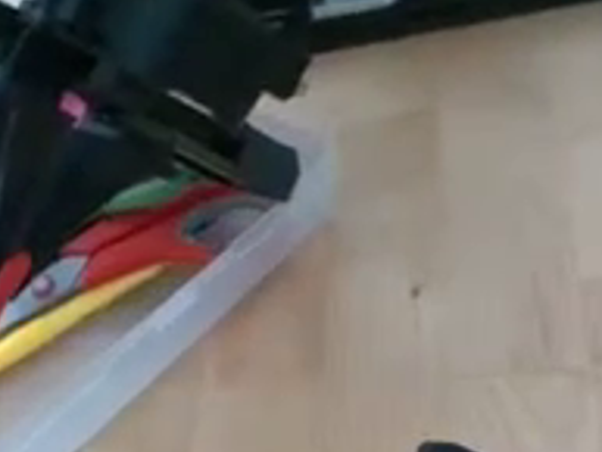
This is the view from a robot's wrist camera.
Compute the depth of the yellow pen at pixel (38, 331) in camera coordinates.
approx. 0.420 meters
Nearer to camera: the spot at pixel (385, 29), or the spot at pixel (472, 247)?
the spot at pixel (472, 247)
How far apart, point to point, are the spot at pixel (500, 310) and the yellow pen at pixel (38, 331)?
approx. 0.187 meters
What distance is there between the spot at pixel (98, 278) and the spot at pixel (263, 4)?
approx. 0.238 meters
